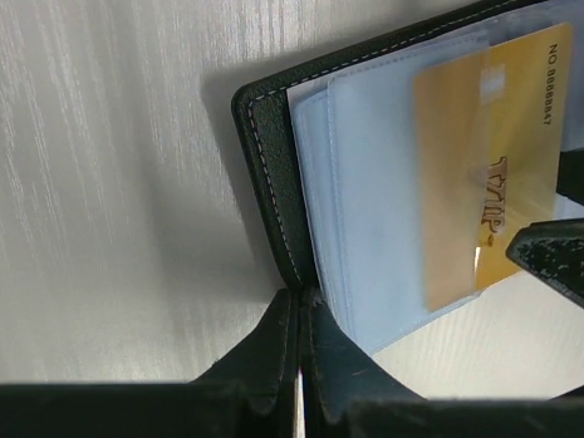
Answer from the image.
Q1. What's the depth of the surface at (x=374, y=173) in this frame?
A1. About 0.136 m.

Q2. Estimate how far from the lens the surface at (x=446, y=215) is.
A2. About 0.152 m.

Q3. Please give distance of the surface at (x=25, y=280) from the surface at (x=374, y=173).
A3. About 0.093 m.

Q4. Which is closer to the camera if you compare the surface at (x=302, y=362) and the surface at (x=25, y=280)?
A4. The surface at (x=302, y=362).

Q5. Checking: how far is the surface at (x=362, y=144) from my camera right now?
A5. About 0.131 m.

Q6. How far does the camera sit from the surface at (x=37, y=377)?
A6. About 0.128 m.

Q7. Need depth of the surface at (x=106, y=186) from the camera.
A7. About 0.116 m.

